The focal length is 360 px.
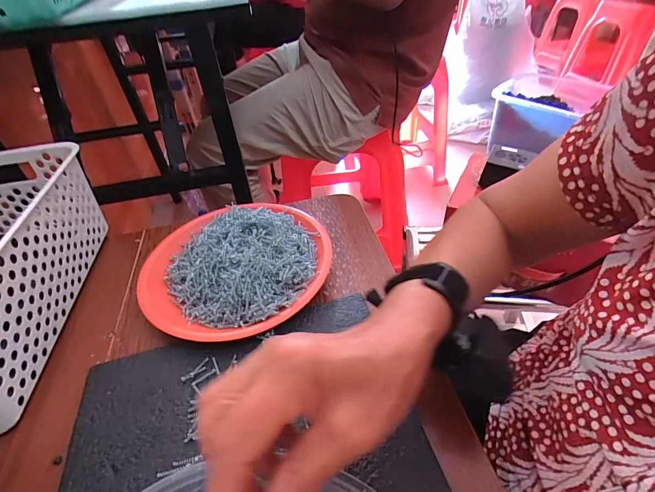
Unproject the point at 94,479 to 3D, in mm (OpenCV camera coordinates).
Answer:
(-160, 160, 244)

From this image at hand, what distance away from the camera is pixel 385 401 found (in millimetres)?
165

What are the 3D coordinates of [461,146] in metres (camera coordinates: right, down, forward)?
(0.566, -0.419, 1.501)

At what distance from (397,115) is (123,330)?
665mm

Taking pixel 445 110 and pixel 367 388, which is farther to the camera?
pixel 445 110

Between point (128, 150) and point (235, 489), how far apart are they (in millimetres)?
1371

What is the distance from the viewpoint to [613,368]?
21.6 centimetres

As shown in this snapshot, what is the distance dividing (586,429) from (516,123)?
1.437 meters

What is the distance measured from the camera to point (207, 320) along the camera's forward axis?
13.09 inches

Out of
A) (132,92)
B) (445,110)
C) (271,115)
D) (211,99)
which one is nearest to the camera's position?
(211,99)

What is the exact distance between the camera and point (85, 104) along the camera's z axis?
1226 millimetres

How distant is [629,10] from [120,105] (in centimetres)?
198.3

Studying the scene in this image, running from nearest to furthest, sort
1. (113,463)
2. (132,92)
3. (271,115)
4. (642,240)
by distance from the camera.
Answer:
(642,240)
(113,463)
(271,115)
(132,92)

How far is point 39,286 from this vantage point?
31.9 centimetres

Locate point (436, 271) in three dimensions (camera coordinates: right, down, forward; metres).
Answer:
(0.077, 0.018, 0.250)

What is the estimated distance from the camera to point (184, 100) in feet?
4.792

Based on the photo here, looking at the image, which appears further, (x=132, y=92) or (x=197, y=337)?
(x=132, y=92)

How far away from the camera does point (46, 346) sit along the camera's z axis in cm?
32.4

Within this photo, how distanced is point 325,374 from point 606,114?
230 mm

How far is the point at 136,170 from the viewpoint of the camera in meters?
1.343

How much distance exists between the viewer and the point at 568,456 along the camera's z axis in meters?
0.250

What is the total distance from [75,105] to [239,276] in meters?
1.289

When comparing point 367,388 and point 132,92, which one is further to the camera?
point 132,92
